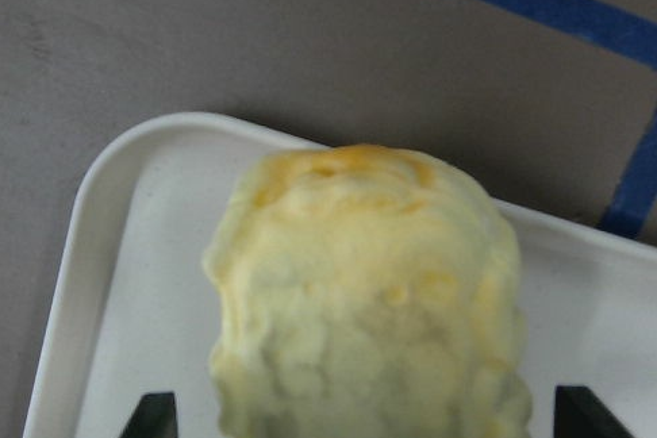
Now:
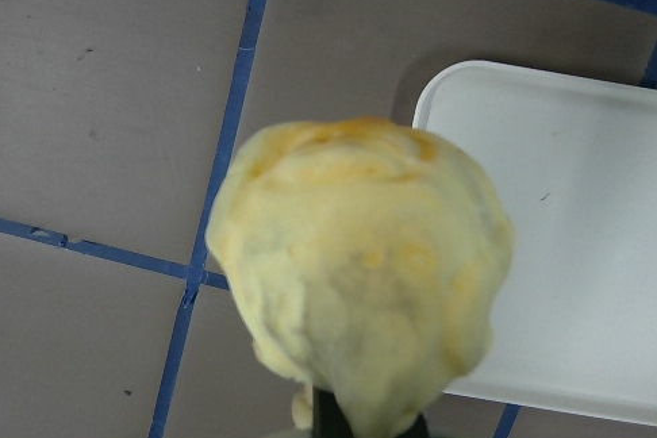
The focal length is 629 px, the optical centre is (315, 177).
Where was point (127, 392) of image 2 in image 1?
out of view
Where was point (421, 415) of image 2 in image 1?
on the gripper
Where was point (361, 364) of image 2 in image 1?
moved
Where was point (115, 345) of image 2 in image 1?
out of view
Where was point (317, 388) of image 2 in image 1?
on the gripper
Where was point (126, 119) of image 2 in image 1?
out of view
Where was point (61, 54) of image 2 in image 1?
out of view
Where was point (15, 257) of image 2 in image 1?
out of view
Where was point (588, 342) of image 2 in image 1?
out of view
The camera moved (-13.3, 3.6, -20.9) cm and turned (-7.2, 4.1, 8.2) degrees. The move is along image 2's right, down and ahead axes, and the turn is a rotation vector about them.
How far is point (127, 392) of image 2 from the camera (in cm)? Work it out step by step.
In image 1: out of view, so can't triangulate
Depth ≈ 44.6 cm
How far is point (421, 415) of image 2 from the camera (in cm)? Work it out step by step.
In image 1: it moves with the camera, so can't triangulate
Depth ≈ 13.2 cm
